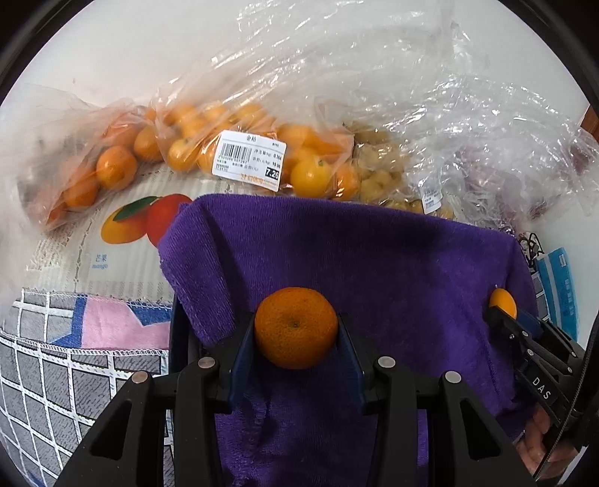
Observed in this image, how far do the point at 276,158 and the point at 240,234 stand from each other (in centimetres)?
6.1

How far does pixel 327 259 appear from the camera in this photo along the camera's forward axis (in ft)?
0.47

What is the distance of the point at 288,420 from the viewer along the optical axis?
0.341 ft

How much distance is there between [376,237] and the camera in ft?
0.48

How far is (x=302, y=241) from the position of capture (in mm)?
138

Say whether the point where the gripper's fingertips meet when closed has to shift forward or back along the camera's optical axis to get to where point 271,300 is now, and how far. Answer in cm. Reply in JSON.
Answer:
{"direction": "back", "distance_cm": 2.5}

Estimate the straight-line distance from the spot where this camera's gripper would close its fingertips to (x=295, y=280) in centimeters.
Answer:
2.4

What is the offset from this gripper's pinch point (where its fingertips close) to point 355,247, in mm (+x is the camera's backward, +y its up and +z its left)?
(-17, 43, -39)

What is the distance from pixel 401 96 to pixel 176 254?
199 mm

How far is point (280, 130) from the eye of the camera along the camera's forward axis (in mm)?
150

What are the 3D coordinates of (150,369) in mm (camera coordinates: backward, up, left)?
(-101, -62, 82)

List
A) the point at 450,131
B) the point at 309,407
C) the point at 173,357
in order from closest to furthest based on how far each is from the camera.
1. the point at 173,357
2. the point at 309,407
3. the point at 450,131

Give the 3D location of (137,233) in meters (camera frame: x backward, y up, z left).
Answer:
(-0.139, 0.019, 0.115)

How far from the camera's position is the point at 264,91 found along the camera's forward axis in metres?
0.13

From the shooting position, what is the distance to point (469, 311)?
6.12 inches

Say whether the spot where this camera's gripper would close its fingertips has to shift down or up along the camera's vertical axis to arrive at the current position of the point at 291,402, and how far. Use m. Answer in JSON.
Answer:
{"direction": "down", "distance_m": 0.043}

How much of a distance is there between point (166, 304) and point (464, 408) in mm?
155

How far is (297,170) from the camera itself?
6.02 inches

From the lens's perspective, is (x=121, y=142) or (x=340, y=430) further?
(x=121, y=142)

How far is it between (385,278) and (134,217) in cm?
19.2

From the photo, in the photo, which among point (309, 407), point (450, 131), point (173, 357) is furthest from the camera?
point (450, 131)

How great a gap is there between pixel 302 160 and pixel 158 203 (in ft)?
0.38

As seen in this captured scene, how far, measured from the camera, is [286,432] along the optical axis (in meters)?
0.10

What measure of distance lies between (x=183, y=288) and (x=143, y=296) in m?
0.05

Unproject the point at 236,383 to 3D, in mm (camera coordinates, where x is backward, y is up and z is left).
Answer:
(-68, -42, 20)

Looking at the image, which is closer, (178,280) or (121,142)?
(178,280)

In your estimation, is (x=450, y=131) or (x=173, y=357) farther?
(x=450, y=131)
